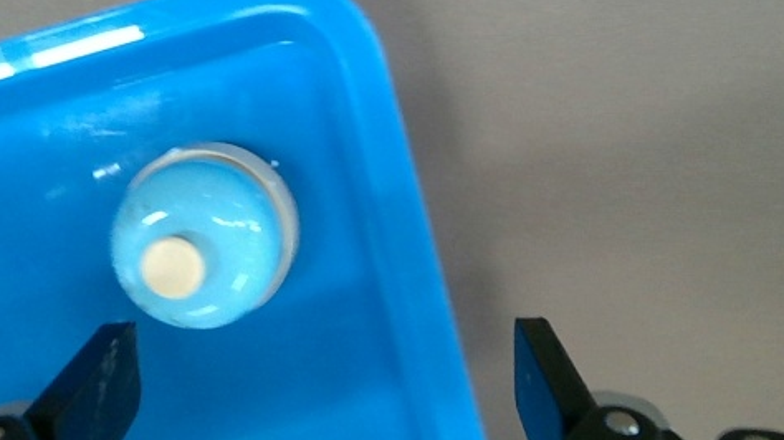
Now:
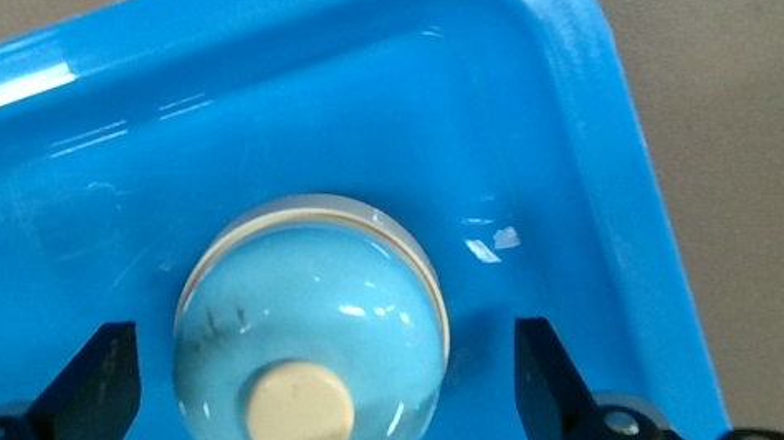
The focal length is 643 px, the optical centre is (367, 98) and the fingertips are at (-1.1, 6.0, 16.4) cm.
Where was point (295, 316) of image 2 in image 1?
[178, 213]
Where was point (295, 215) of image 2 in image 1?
[198, 154]
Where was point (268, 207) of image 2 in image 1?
[186, 147]
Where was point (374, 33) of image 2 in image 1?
[256, 41]
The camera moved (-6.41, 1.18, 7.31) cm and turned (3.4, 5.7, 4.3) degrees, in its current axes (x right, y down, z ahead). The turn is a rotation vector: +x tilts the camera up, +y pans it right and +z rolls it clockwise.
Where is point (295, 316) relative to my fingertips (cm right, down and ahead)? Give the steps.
In image 1: (178, 213)
Lens distortion: small
Without the rotation = (178, 213) rotated by (-3.4, -5.7, -4.3) degrees = (114, 275)
Shift in x = 114 − 295 = -181 px
Pixels from centre = 114 − 367 = -253 px
Depth = (focal length × move right − pixels from centre × move ahead) ÷ shift = (643 × (-6.41) − (-253) × 7.31) ÷ (-181) = (-4121.63 − (-1849.43)) ÷ (-181) = -2272.2 ÷ (-181) = 12.6 cm
Right of the camera = (x − centre x) × depth ÷ focal length = (295 − 367) × 12.6 ÷ 643 = -1.4 cm
Down from the camera = (y − centre y) × depth ÷ focal length = (316 − 98) × 12.6 ÷ 643 = 4.3 cm
From the fingertips = (right, down, depth) − fingertips = (-1.4, 4.3, 12.6) − (-1.1, 6.0, 16.4) = (-0.3, -1.7, -3.8) cm
Between the fingers? no
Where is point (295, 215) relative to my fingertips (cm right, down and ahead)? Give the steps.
In image 1: (198, 154)
Lens distortion: small
Without the rotation = (198, 154) rotated by (-3.4, -5.7, -4.3) degrees = (132, 211)
Shift in x = 132 − 295 = -163 px
Pixels from centre = 132 − 367 = -235 px
Depth = (focal length × move right − pixels from centre × move ahead) ÷ shift = (643 × (-6.41) − (-235) × 7.31) ÷ (-163) = (-4121.63 − (-1717.85)) ÷ (-163) = -2403.78 ÷ (-163) = 14.7 cm
Right of the camera = (x − centre x) × depth ÷ focal length = (295 − 367) × 14.7 ÷ 643 = -1.6 cm
Down from the camera = (y − centre y) × depth ÷ focal length = (215 − 98) × 14.7 ÷ 643 = 2.7 cm
From the fingertips = (right, down, depth) − fingertips = (-1.6, 2.7, 14.7) − (-1.1, 6.0, 16.4) = (-0.5, -3.3, -1.7) cm
Between the fingers? no
